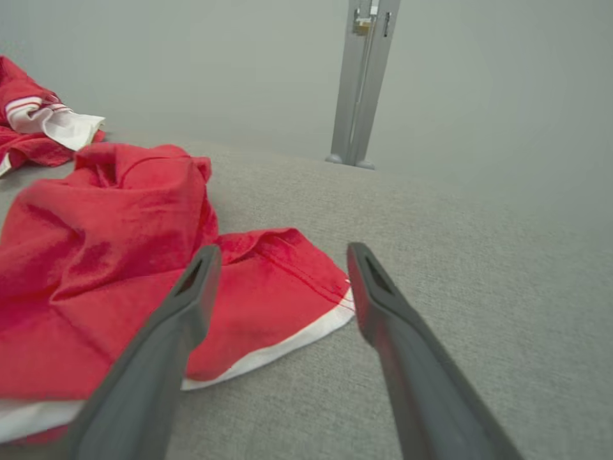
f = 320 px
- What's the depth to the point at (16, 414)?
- roughly 111 mm
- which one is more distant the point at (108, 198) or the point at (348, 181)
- the point at (348, 181)
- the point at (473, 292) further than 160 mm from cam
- yes
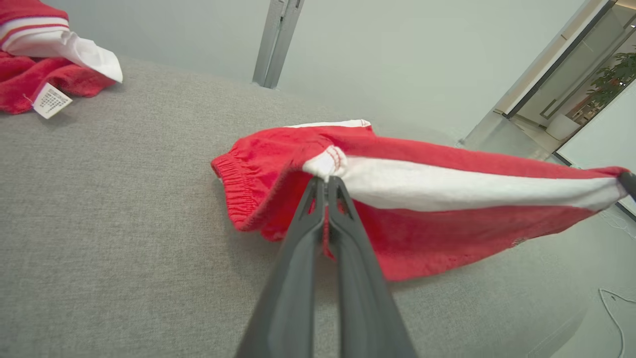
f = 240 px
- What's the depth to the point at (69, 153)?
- roughly 193 mm
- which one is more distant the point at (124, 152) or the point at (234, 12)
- the point at (234, 12)
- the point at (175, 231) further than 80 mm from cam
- yes
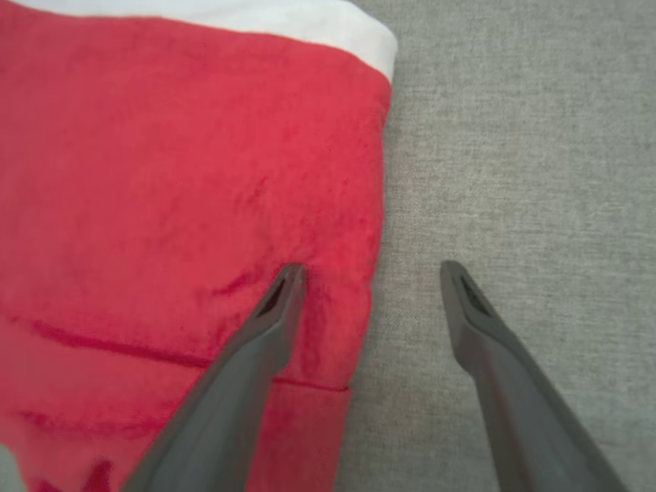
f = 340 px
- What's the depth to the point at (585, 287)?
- roughly 97 mm
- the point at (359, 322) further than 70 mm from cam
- yes
